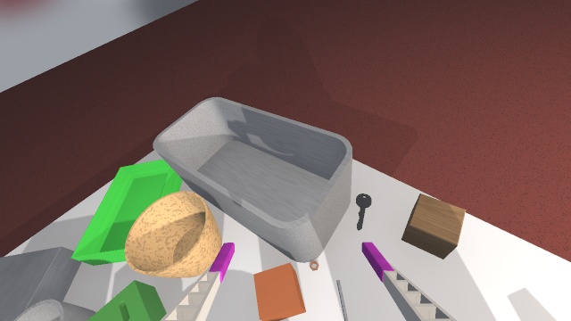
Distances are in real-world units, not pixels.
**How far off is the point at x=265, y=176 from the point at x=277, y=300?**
18.3 cm

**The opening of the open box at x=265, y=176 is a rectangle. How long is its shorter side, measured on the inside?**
11.5 cm

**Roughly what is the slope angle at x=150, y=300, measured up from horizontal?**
90 deg

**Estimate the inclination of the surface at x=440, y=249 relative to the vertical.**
0 deg

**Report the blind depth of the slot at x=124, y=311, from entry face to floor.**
0.8 cm

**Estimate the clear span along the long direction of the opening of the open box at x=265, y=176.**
25.0 cm

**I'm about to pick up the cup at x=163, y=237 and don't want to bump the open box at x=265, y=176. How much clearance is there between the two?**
1.1 cm

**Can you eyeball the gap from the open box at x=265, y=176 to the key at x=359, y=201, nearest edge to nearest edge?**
0.7 cm

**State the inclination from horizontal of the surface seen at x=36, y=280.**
1 deg

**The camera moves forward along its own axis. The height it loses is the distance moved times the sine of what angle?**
48 deg

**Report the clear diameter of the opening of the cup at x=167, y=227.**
9.3 cm

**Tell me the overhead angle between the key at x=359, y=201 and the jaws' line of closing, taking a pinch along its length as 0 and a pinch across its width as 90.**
78 deg

